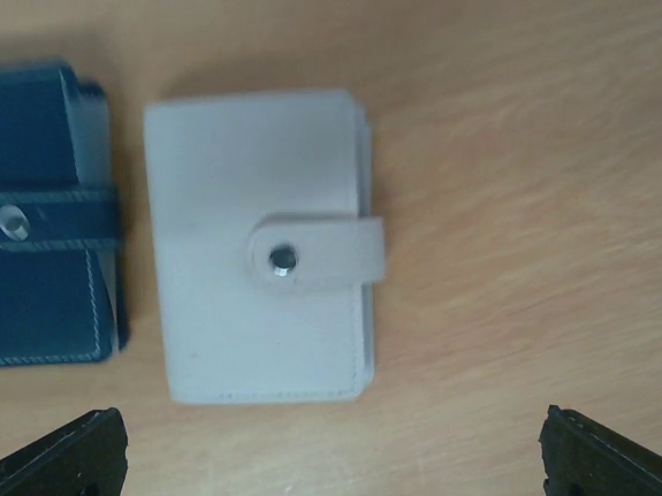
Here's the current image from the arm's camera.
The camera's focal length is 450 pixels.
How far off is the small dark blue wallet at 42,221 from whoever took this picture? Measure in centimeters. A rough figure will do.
15
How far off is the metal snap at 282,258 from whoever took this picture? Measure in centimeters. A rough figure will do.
15
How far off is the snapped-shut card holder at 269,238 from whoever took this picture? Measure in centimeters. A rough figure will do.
15
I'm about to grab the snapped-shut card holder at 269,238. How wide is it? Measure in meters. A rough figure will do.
0.08
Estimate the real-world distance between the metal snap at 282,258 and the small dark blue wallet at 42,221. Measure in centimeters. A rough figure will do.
8
